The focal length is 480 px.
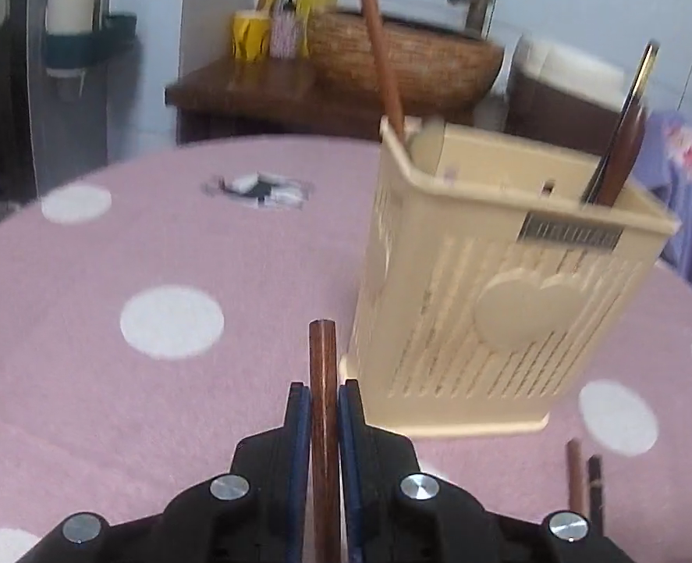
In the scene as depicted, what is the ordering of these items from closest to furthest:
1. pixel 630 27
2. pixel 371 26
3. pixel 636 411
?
pixel 371 26
pixel 636 411
pixel 630 27

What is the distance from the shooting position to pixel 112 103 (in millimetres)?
836

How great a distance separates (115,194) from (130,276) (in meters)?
0.134

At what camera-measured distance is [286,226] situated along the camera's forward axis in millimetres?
423

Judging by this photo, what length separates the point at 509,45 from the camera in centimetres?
104.2

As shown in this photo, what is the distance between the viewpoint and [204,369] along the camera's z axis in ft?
0.908

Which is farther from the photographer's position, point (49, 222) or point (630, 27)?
point (630, 27)

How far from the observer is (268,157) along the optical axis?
0.539m

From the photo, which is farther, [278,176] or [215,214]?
[278,176]

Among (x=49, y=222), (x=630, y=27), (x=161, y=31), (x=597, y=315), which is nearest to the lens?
(x=597, y=315)

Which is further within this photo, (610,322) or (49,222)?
(49,222)

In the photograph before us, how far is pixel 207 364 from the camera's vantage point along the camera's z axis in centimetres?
28.1

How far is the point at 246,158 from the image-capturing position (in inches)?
20.82

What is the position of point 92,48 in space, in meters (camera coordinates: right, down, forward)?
(-0.381, -0.354, 0.589)

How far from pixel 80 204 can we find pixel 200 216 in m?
0.121

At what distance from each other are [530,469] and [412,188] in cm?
18.9

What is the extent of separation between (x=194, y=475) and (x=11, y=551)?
0.346ft

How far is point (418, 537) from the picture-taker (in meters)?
0.070

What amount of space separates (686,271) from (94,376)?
35.18 inches

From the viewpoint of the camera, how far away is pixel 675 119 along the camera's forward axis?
0.743 m

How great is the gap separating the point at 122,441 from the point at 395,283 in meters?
0.164

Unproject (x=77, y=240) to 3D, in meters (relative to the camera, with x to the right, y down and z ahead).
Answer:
(-0.223, -0.033, 0.353)

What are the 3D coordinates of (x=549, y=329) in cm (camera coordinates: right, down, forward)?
(10.0, 2.3, 21.8)
